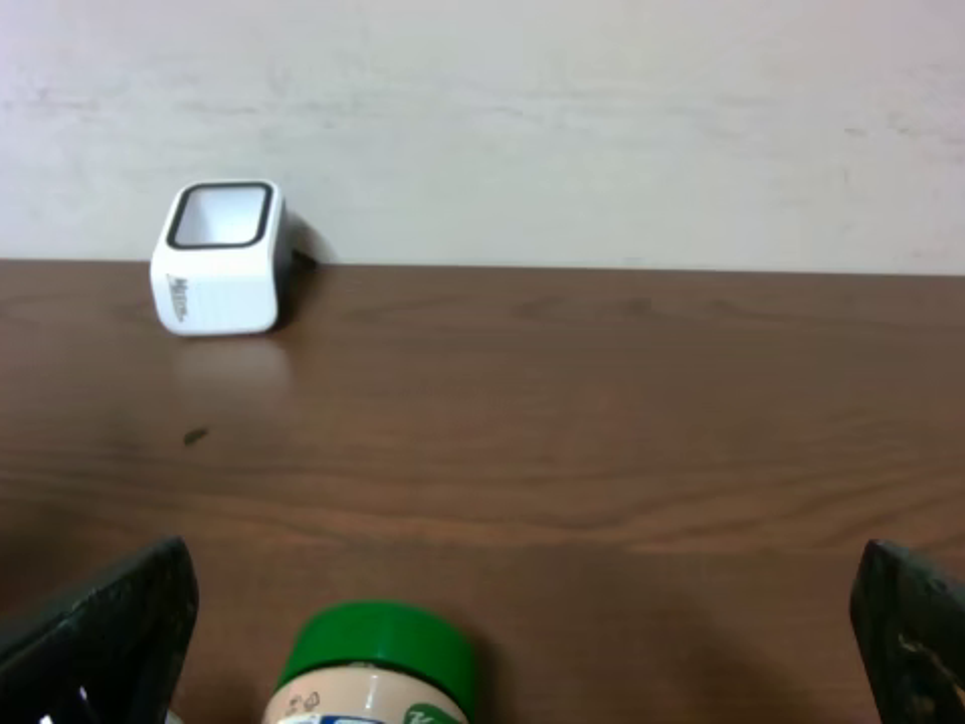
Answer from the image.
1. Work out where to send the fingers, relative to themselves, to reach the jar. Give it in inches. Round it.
2 inches to the left / 4 inches down / 3 inches forward
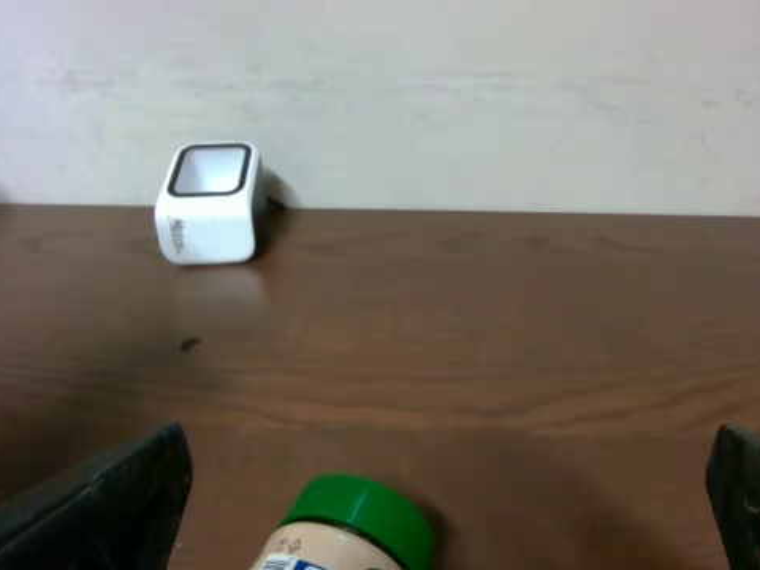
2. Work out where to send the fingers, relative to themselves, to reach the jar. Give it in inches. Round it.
1 inch to the left / 4 inches down / 3 inches forward
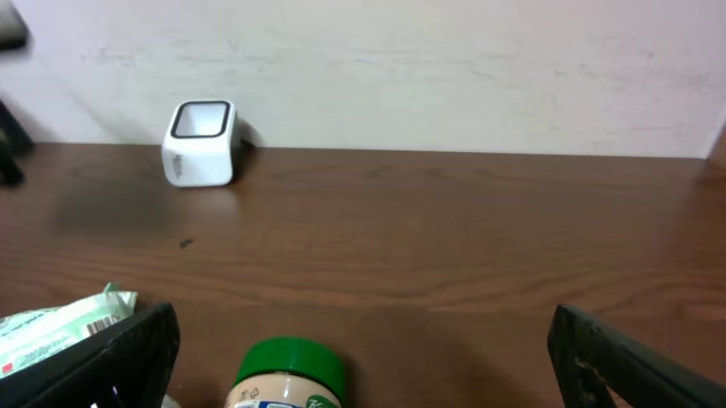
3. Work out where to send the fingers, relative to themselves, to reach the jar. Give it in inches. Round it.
1 inch to the left / 4 inches down / 3 inches forward
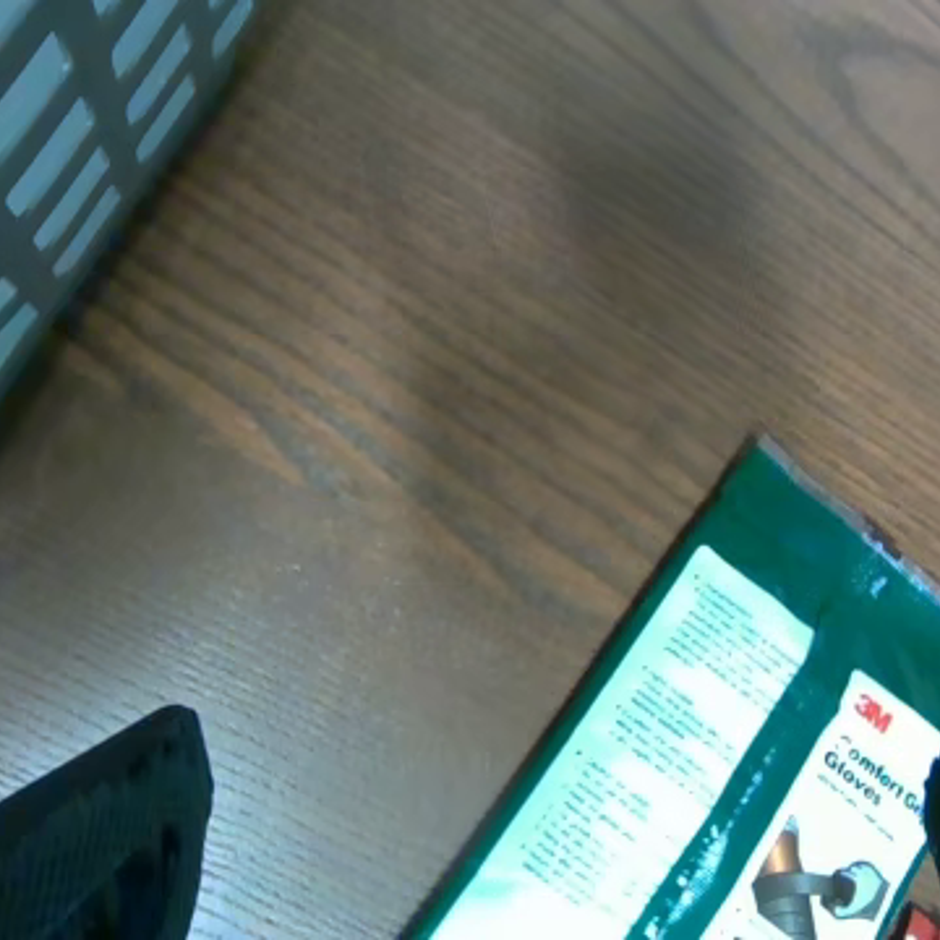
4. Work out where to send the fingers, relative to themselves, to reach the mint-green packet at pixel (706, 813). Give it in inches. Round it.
2 inches to the right / 6 inches down / 5 inches forward
